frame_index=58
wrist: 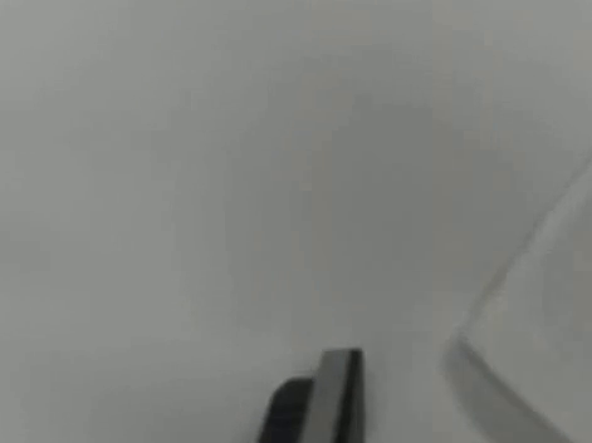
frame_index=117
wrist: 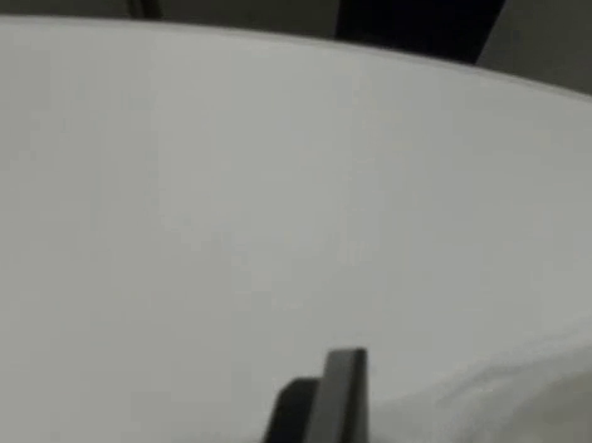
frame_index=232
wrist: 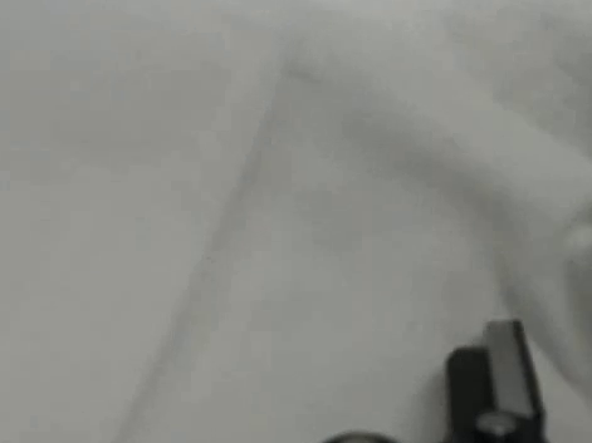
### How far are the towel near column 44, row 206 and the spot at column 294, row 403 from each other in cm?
6.1 cm

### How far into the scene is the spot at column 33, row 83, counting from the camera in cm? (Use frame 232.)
18.3 cm

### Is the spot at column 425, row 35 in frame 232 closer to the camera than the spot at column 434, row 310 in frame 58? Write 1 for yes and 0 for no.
0

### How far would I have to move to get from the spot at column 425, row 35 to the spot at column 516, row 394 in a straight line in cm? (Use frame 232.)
8.6 cm

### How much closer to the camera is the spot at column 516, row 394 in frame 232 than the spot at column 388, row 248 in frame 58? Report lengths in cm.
2.8 cm

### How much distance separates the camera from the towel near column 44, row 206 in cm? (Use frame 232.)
18.3 cm

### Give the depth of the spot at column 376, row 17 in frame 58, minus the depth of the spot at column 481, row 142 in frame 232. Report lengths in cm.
-2.4 cm

